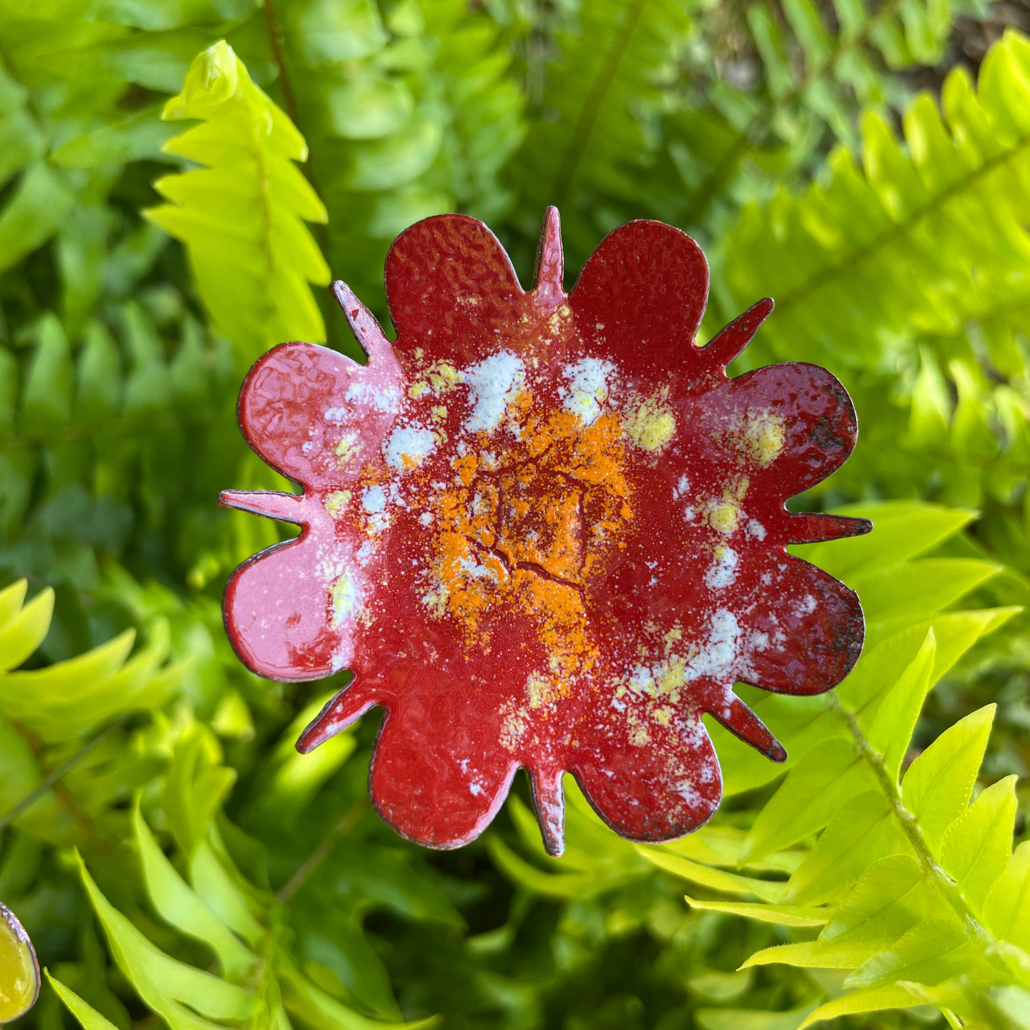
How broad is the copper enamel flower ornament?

I'd say 83 millimetres.

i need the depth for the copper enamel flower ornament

It's 160 millimetres away.

